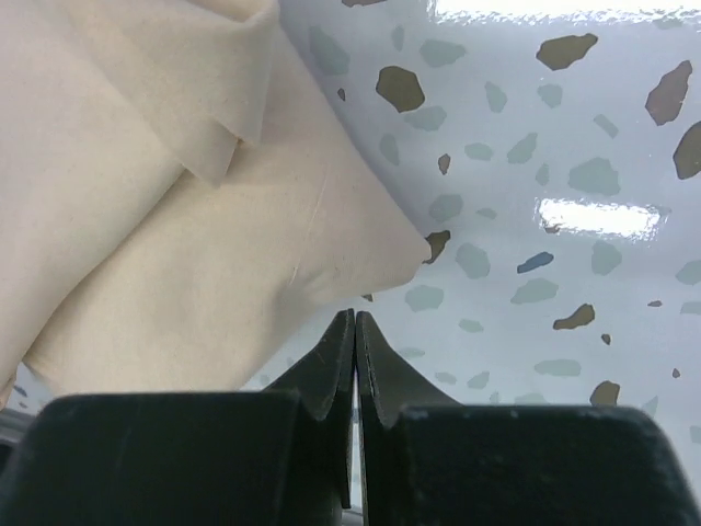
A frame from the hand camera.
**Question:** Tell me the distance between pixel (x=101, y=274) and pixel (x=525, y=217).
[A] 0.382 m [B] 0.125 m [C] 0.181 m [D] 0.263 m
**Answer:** C

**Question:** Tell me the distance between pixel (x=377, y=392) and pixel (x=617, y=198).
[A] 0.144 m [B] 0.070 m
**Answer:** A

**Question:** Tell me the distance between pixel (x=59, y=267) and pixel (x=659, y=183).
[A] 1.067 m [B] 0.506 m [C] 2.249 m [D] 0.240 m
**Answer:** D

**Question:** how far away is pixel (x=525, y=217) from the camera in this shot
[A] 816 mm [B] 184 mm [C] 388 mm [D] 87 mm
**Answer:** B

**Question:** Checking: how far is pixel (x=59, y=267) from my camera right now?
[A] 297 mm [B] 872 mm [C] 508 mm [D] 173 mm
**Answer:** D

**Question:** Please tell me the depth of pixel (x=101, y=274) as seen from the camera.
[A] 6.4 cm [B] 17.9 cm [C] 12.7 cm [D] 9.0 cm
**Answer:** B

